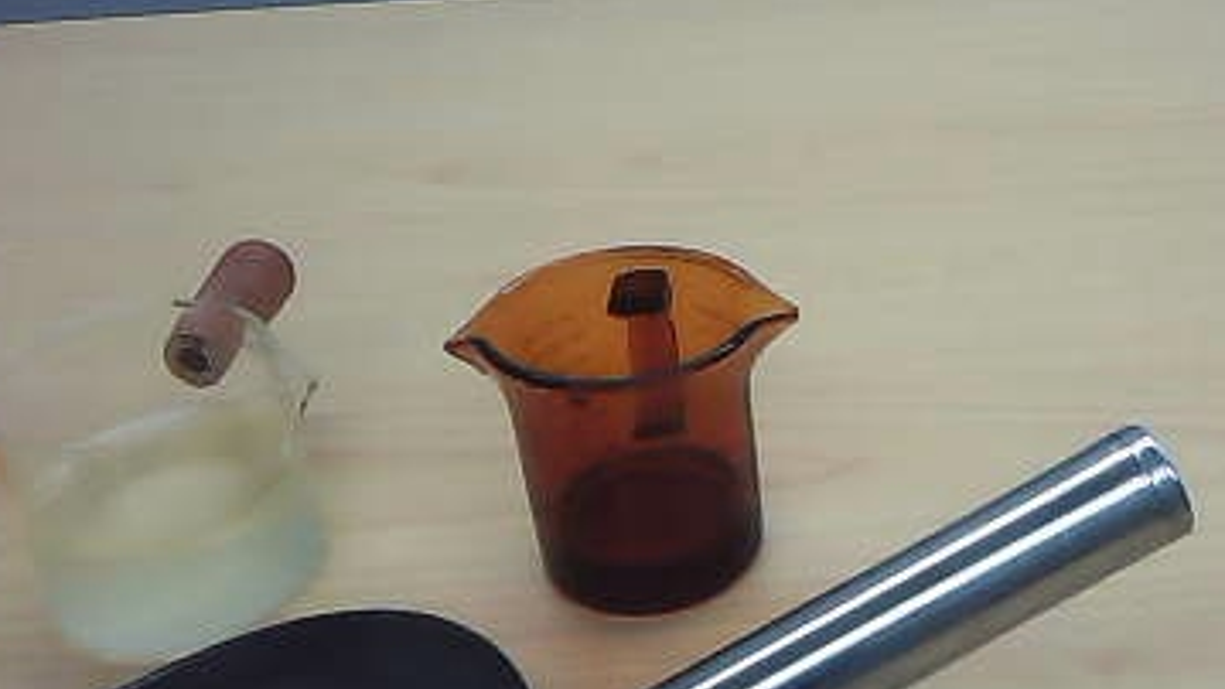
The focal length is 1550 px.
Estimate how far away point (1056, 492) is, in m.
0.231
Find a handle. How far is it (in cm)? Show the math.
Pixel: (783, 683)
Edges: (845, 583), (903, 687)
Span in the image = √((903 − 845)² + (687 − 583)²) = 119 px
Physical span ≈ 1.7 cm
Depth = focal length × physical span / span in the image = 1550 × 1.7 / 119 = 22.1 cm
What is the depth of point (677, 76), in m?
0.598
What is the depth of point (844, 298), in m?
0.446
